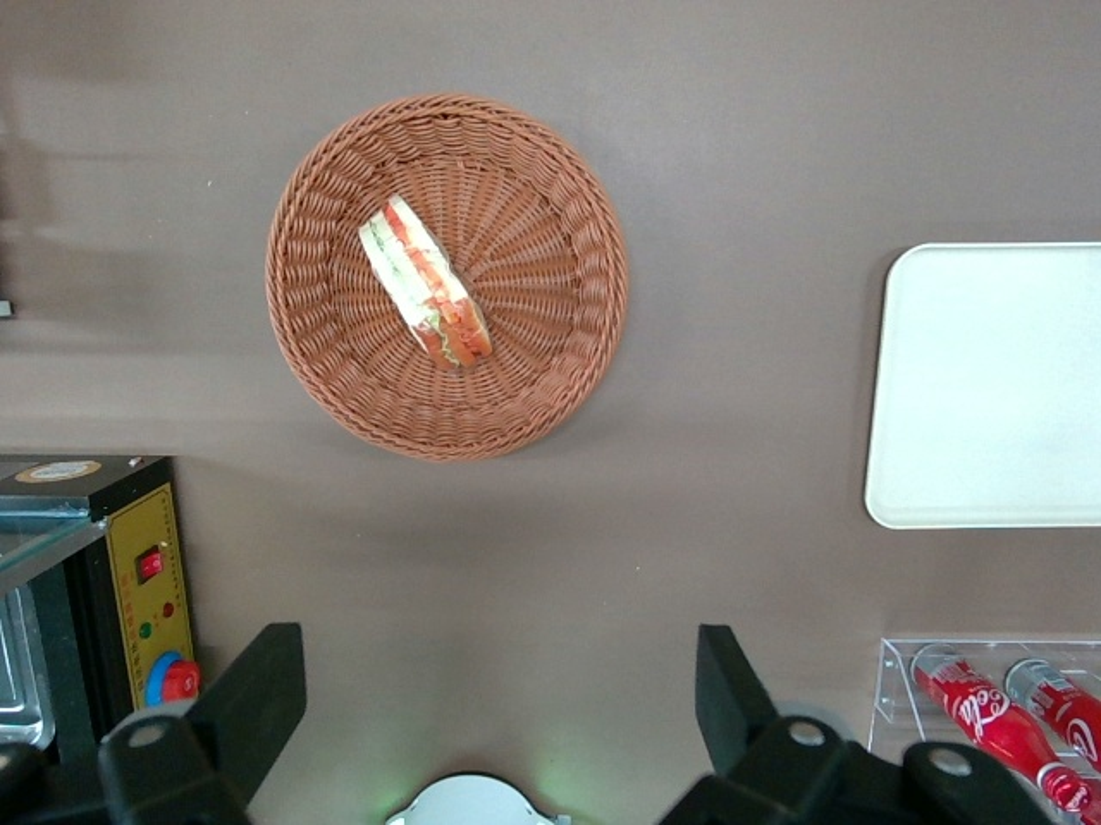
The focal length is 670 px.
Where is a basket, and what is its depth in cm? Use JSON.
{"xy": [551, 370], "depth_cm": 59.3}
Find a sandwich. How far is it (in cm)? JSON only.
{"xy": [424, 279], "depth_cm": 48.6}
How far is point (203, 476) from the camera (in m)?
0.639
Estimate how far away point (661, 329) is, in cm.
60.5
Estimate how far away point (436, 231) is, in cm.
57.2
